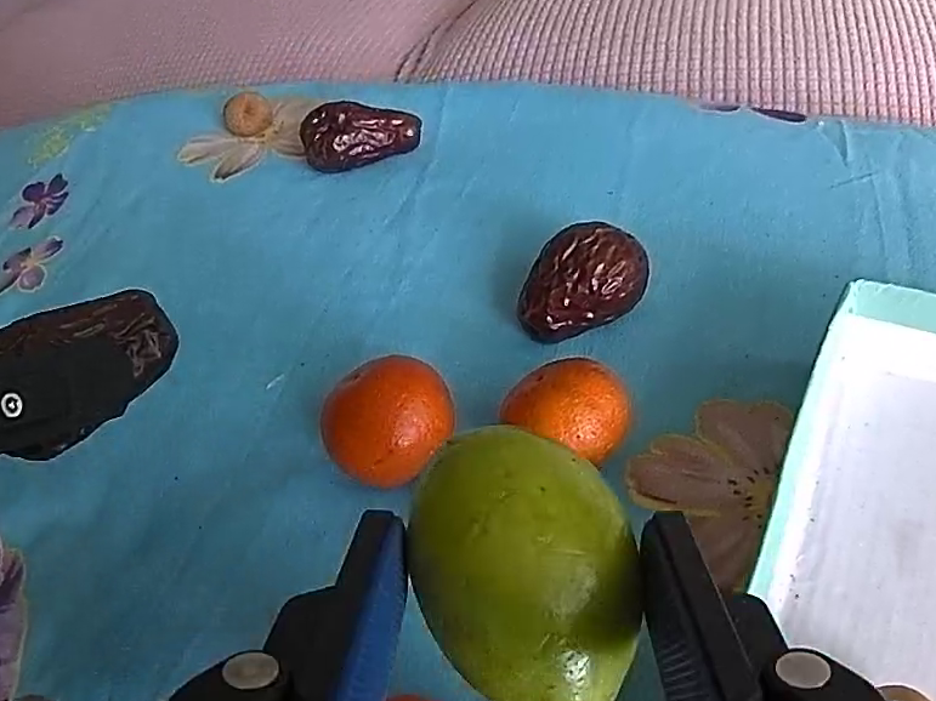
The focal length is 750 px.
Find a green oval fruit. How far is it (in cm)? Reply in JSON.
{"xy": [522, 565], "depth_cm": 10.6}
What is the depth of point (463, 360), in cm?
24.1
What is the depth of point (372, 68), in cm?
48.4
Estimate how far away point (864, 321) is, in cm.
20.1
